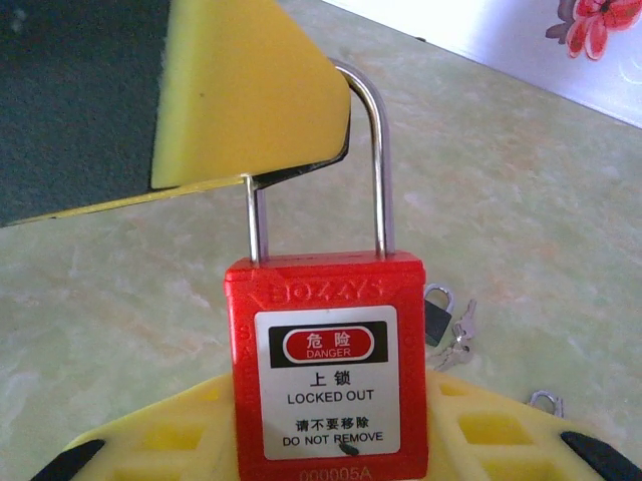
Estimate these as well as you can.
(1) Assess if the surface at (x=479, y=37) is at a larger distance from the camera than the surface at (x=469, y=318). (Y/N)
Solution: Y
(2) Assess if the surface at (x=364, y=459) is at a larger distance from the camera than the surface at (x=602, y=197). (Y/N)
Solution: N
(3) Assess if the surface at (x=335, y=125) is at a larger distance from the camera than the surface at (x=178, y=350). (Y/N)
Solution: N
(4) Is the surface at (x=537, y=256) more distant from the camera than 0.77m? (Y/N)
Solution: N
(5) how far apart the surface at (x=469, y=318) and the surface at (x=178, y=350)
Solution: 0.224m
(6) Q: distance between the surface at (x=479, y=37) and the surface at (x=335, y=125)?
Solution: 0.586m
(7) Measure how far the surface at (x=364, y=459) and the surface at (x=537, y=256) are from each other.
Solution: 0.342m
